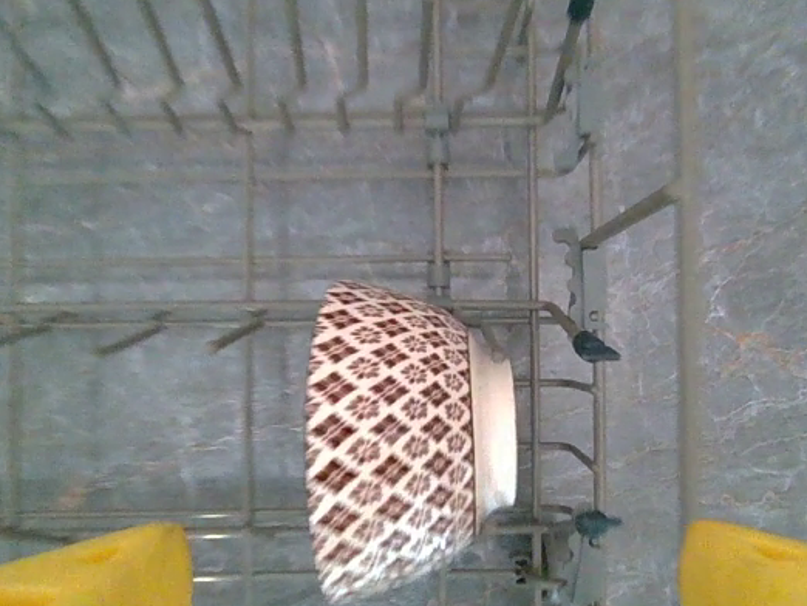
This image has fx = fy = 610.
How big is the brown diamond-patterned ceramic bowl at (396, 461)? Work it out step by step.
Physical size ≈ 9.2 cm
Edge pixels: (411, 299), (411, 580)
Apparent size = 580 - 299 = 281 px
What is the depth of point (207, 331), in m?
0.313
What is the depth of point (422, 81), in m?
0.318
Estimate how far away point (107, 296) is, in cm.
31.2
